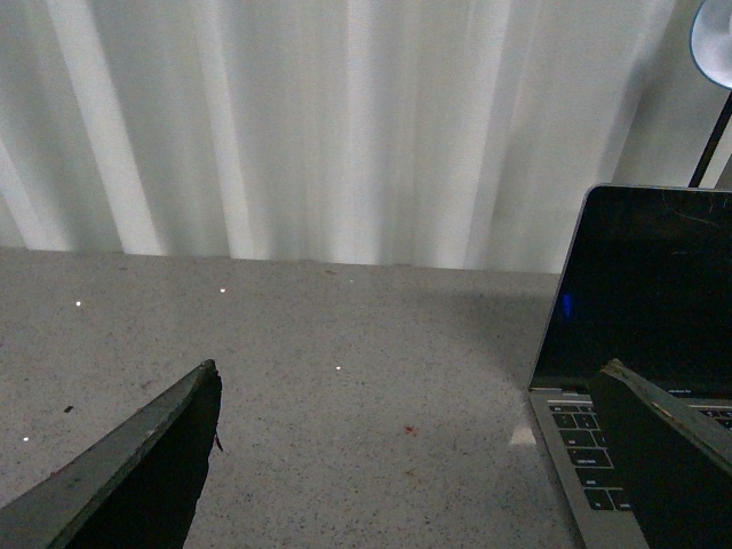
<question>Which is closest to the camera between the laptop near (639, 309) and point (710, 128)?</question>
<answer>the laptop near (639, 309)</answer>
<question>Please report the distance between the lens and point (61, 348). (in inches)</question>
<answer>18.4 in</answer>
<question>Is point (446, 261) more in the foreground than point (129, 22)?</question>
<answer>nope</answer>
